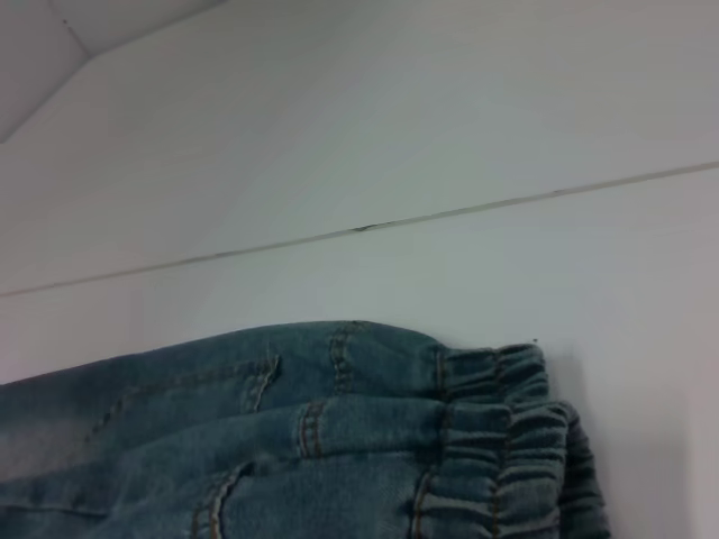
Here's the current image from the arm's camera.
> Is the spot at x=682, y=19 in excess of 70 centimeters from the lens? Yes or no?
no
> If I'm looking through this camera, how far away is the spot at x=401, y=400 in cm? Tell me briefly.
It's about 27.0 centimeters away.
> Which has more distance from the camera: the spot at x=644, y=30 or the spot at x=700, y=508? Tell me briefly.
The spot at x=644, y=30 is the farther one.
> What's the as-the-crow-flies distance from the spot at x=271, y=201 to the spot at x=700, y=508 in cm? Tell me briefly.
About 35.4 centimeters, straight-line.
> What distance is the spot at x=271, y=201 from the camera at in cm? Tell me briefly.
About 49.7 centimeters.
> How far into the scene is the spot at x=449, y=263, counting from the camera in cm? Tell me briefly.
About 35.6 centimeters.
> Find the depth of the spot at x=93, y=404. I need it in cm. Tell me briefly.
Maybe 39.5 centimeters.
